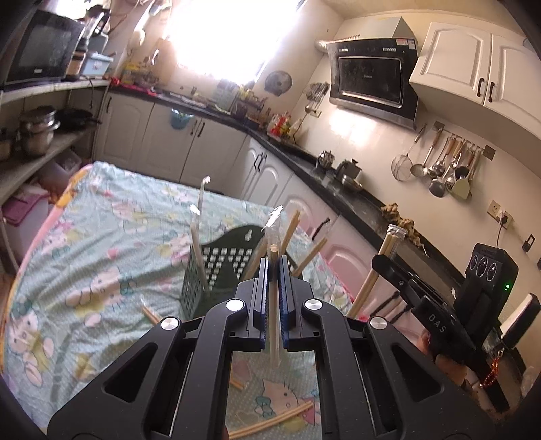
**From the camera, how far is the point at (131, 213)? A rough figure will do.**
approximately 0.4 meters

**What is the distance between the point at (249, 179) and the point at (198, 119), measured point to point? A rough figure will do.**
approximately 0.6 meters

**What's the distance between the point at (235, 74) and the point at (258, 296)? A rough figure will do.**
approximately 2.3 meters

